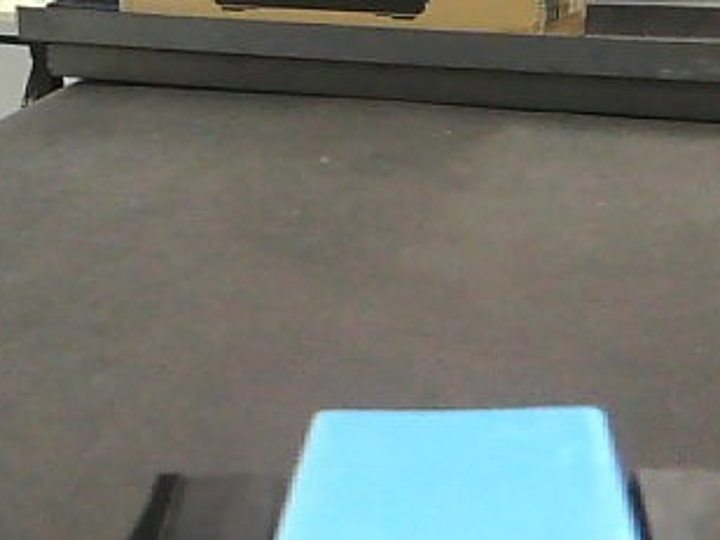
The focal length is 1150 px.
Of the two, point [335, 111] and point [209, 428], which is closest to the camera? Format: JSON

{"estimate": "point [209, 428]"}

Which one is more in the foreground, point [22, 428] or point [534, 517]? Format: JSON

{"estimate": "point [534, 517]"}

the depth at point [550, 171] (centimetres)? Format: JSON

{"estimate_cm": 97.2}

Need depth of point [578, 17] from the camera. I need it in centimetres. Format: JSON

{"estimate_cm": 122.2}

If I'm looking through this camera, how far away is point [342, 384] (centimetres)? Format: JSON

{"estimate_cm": 70.1}

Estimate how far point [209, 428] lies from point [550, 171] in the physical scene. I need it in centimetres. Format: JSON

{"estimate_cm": 42.8}

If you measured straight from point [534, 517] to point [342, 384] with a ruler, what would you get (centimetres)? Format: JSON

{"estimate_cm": 60.4}

